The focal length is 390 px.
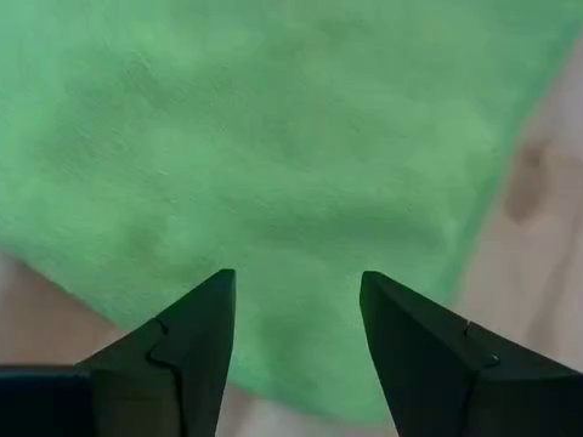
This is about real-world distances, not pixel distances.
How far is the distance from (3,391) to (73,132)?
0.294 ft

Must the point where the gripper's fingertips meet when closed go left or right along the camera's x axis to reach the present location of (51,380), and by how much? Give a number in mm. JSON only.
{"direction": "left", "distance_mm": 25}

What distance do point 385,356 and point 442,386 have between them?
0.023 m

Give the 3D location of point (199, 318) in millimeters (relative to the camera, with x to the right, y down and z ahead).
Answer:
(-17, 19, 73)

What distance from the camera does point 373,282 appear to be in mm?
100

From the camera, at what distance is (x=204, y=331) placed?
70 mm

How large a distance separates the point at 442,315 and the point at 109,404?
6.5 centimetres

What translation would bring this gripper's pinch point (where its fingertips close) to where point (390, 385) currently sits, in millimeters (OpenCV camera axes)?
(18, 17, -21)

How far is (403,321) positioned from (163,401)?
5.1 centimetres

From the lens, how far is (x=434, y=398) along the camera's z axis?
0.235 feet

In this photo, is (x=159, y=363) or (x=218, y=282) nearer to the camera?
(x=159, y=363)

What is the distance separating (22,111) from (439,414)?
12.4cm

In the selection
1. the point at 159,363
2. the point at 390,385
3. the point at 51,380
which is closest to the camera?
the point at 51,380

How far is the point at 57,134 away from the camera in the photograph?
105 millimetres

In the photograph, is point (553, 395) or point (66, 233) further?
point (66, 233)

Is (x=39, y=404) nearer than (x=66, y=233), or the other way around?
(x=39, y=404)

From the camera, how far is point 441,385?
0.227 feet

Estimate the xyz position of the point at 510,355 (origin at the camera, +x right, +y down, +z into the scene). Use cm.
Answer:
(3.5, 2.2, 6.5)

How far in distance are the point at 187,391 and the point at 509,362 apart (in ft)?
0.165

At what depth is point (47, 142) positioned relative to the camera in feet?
0.342

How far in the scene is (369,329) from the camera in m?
0.100

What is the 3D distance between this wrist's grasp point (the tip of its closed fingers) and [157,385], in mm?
65

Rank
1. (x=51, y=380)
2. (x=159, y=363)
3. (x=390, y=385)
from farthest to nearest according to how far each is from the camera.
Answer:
(x=390, y=385), (x=159, y=363), (x=51, y=380)

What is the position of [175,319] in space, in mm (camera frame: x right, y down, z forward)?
(-22, 19, 72)

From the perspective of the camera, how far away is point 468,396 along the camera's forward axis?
0.203 feet

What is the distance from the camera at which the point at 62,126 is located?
0.105 meters
